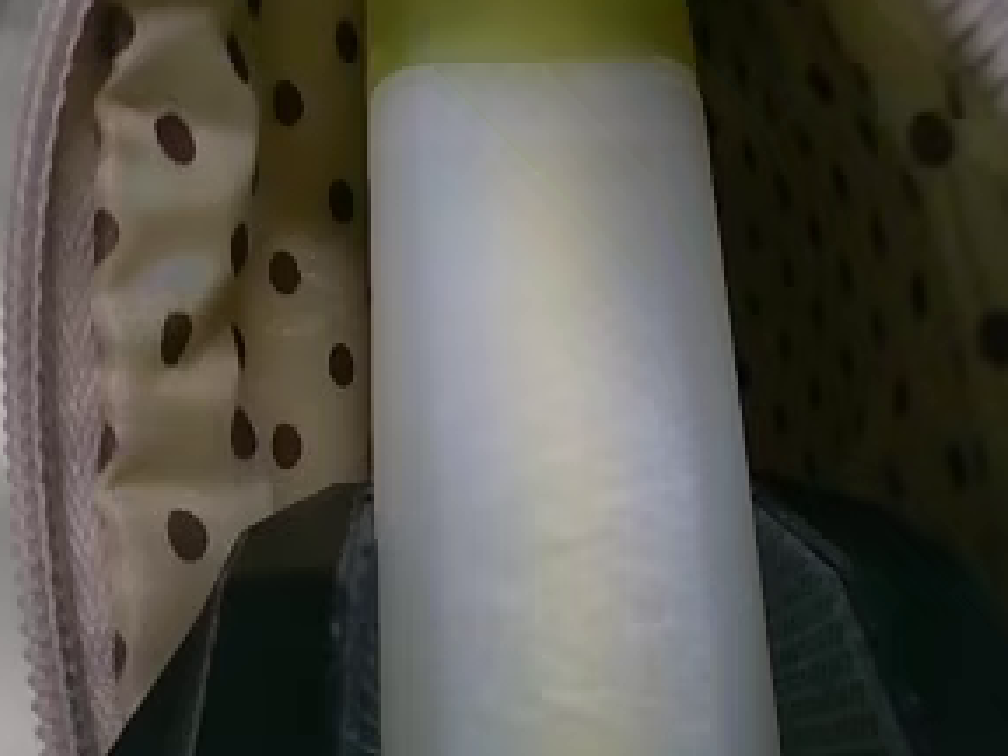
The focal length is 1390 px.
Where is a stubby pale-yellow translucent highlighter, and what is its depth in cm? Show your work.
Location: (551, 488)
Edge pixels: (377, 506), (751, 499)
Apparent size = √((751 − 377)² + (506 − 499)²) = 374 px
True size ≈ 2.3 cm
Depth = focal length × true size ÷ apparent size = 1390 × 2.3 ÷ 374 = 8.5 cm
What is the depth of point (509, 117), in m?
0.090
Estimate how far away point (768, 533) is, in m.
0.085
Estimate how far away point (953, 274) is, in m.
0.083
